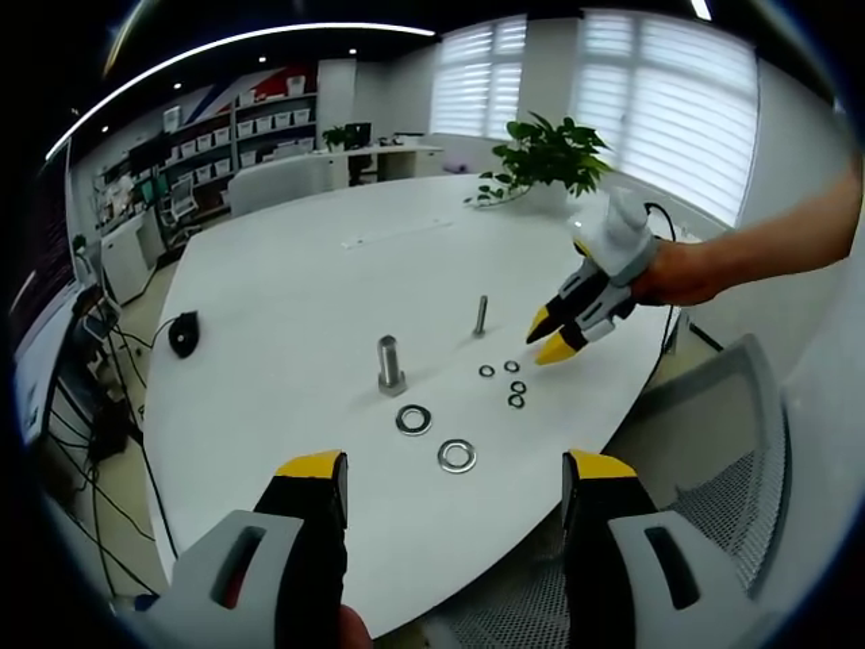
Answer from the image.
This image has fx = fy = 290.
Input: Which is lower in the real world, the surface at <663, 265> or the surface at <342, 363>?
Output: the surface at <342, 363>
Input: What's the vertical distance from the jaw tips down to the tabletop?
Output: 133 millimeters
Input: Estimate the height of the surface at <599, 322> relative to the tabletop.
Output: 100 millimeters
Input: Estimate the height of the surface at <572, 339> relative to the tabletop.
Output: 71 millimeters
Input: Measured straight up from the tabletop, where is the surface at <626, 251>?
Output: 177 millimeters
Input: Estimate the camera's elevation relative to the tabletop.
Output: 253 millimeters
